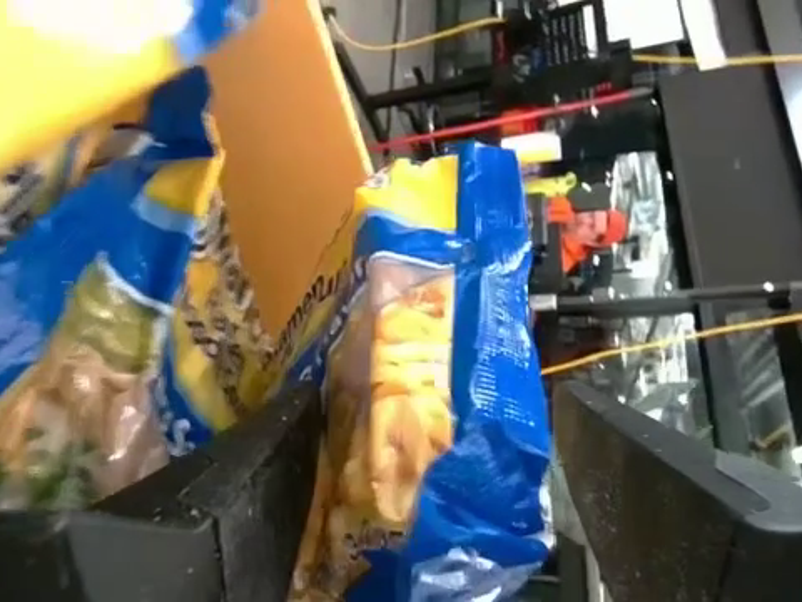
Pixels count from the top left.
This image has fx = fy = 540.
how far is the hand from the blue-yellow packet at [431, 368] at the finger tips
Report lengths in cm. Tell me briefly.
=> It measures 1.9 cm.
